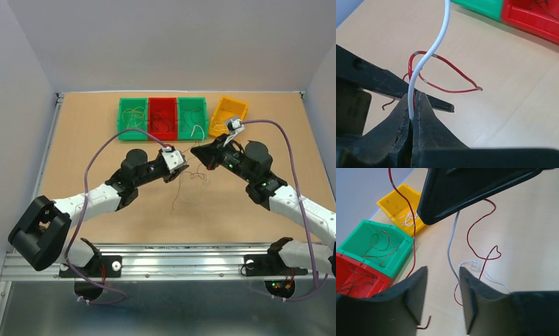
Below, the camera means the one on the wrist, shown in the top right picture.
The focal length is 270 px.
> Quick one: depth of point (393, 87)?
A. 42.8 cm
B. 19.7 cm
B
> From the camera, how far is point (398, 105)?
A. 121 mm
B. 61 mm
A
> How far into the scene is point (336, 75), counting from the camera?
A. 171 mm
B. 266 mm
A
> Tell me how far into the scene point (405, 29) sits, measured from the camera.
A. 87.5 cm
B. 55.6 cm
B
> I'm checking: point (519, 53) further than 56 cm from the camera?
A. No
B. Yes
A
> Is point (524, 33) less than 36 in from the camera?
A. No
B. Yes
B
